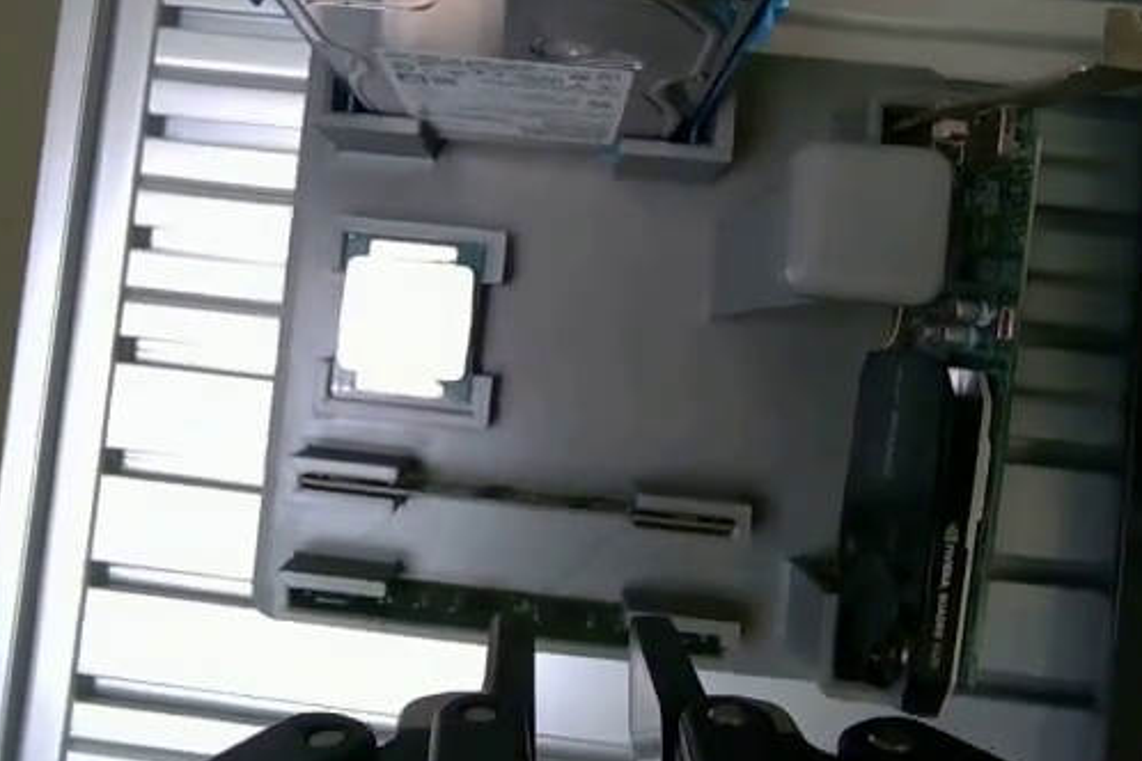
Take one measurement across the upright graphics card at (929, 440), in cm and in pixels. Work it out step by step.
Actual size ~ 15.6 cm
Opposite edges: (898, 702), (968, 115)
Size in pixels = sqrt((968 - 898)**2 + (702 - 115)**2) = 591 px
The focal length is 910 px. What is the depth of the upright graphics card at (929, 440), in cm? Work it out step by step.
Depth = focal length * actual size / size in pixels = 910 * 15.6 / 591 = 24.0 cm
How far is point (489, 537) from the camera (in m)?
0.302
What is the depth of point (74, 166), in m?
0.317
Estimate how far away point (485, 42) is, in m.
0.201
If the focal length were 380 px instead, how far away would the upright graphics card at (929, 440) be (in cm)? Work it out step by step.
Depth = focal length * actual size / size in pixels = 380 * 15.6 / 591 = 10.0 cm
